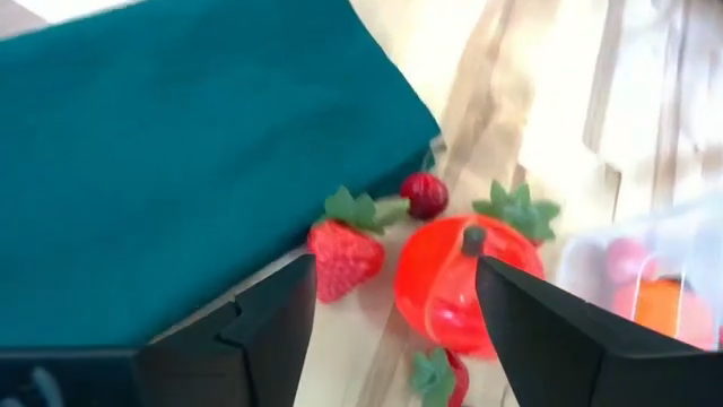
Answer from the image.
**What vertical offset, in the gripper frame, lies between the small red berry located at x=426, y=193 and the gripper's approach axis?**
0.3 cm up.

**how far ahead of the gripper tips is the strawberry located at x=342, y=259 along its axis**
Approximately 2.8 cm.

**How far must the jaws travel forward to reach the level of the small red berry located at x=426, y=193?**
Approximately 6.4 cm.

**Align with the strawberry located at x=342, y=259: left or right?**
Left.

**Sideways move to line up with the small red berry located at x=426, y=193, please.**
1.8 cm to the right.

